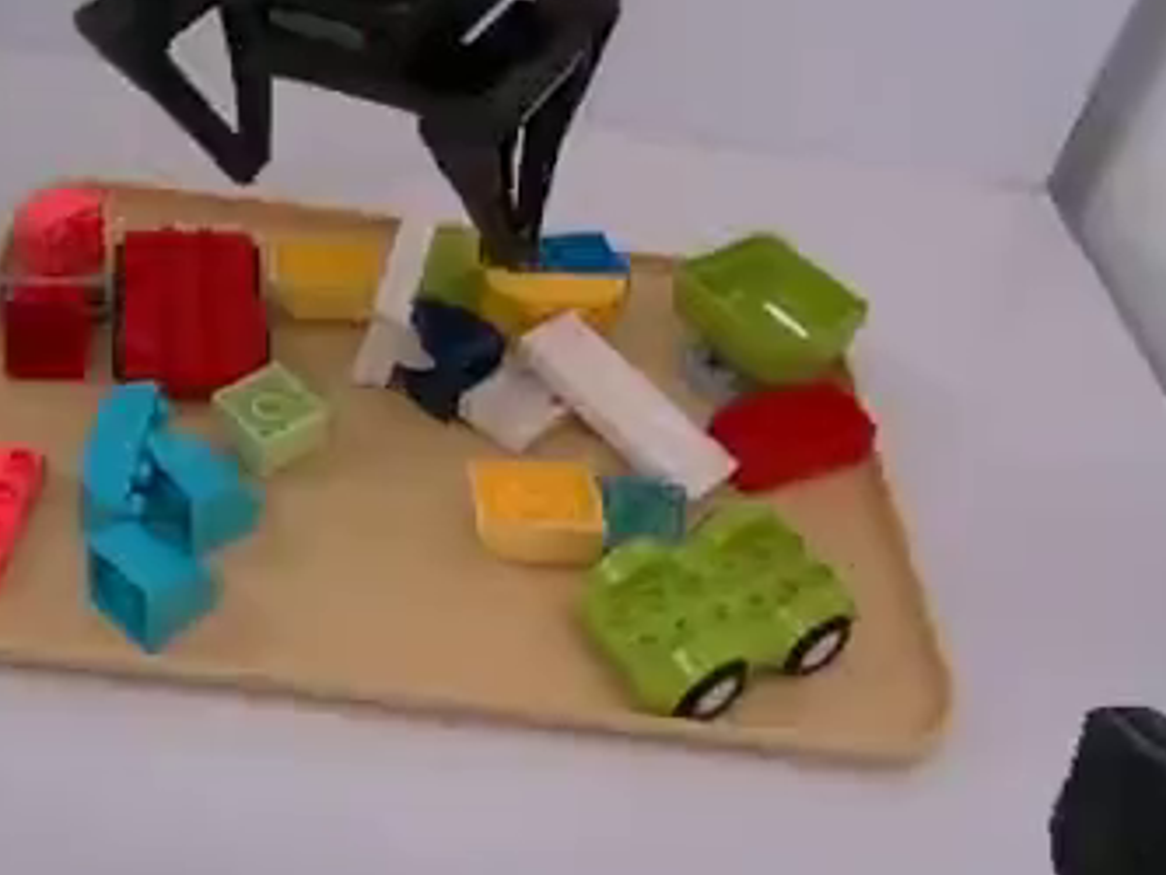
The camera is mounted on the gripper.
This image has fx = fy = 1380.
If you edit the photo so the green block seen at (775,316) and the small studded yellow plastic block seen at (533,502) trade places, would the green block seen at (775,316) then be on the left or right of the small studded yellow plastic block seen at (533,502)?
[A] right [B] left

B

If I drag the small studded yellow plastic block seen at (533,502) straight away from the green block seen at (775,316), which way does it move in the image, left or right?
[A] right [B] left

B

